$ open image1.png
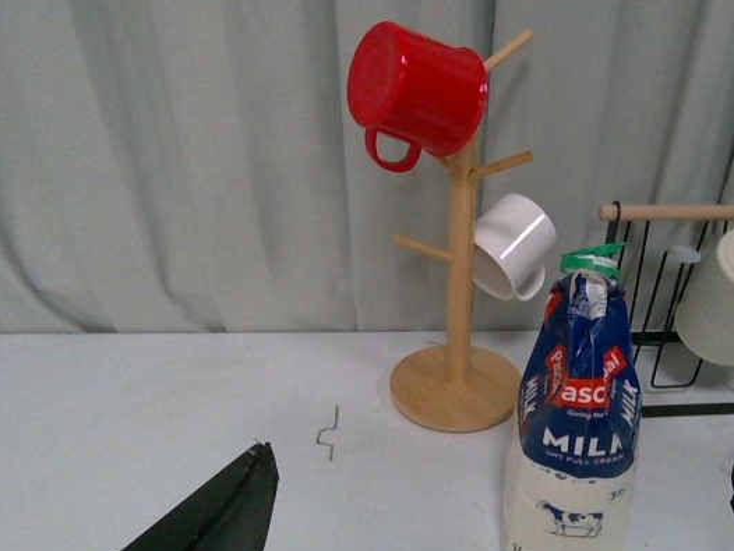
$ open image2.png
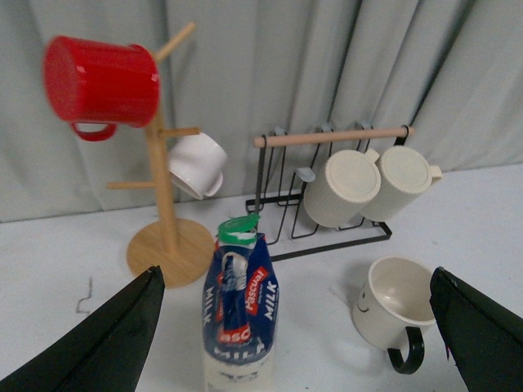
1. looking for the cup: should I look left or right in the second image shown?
Right
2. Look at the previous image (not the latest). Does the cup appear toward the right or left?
Right
